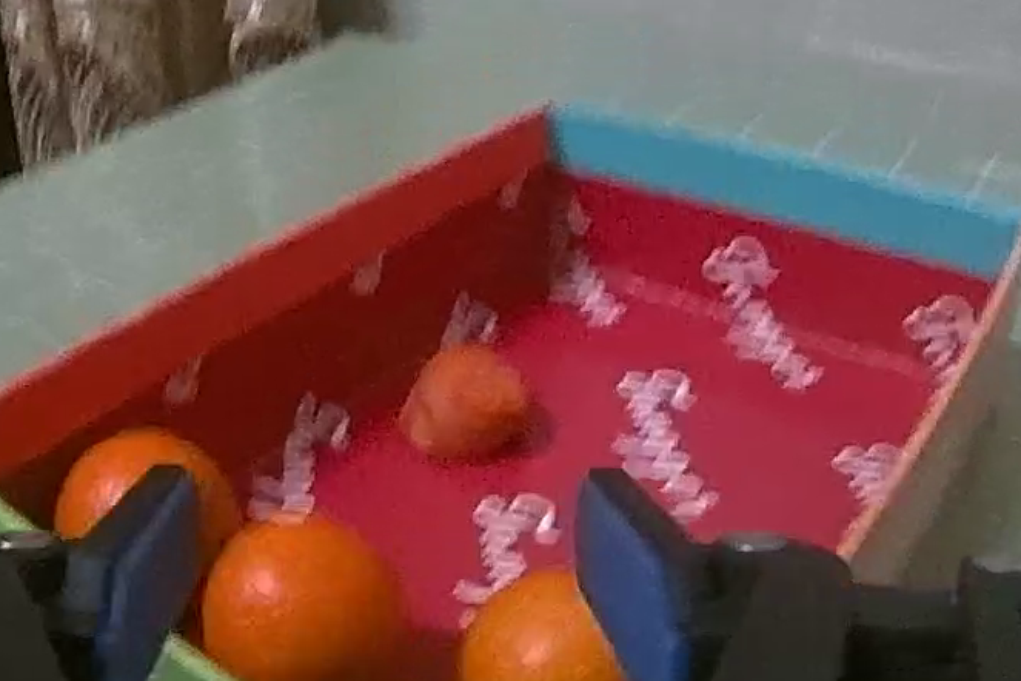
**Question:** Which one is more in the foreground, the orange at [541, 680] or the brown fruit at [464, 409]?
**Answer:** the orange

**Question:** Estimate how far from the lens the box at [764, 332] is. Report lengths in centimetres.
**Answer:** about 33.8 centimetres

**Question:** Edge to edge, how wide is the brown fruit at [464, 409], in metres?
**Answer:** about 0.032 metres

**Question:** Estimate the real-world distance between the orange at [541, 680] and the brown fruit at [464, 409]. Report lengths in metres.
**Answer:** about 0.107 metres

